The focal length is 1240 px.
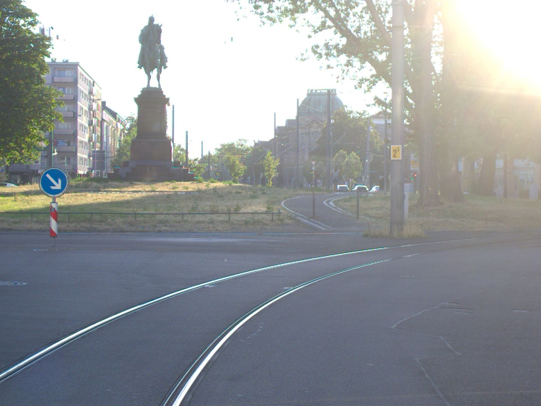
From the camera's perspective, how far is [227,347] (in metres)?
11.7

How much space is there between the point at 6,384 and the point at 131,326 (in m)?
3.81

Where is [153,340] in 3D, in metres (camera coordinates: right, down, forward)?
(-1.13, 1.32, 12.02)

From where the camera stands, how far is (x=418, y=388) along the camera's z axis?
369 inches

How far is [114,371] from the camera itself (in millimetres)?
10144

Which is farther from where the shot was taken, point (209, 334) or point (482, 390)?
point (209, 334)

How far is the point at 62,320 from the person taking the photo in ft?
44.5

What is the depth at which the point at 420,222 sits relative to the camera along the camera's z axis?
41.4 meters

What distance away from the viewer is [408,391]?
9288 millimetres

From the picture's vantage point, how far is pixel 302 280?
19461 mm

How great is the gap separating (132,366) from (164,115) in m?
68.8

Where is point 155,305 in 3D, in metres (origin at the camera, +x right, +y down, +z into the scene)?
(-1.44, 1.28, 15.49)

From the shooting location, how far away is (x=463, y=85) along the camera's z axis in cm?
5326

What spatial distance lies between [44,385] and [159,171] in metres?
67.3

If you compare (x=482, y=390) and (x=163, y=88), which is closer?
(x=482, y=390)

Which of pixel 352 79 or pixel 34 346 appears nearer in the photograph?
pixel 34 346

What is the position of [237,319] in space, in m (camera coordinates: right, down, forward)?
(-0.37, 1.30, 13.89)

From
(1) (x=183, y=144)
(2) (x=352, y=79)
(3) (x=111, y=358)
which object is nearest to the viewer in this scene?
(3) (x=111, y=358)

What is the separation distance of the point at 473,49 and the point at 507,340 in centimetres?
4151

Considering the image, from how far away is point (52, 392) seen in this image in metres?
9.09

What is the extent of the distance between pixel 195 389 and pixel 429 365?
7.69 feet

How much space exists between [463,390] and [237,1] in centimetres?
3310

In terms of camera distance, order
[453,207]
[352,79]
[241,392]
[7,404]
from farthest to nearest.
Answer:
[352,79] > [453,207] > [241,392] > [7,404]
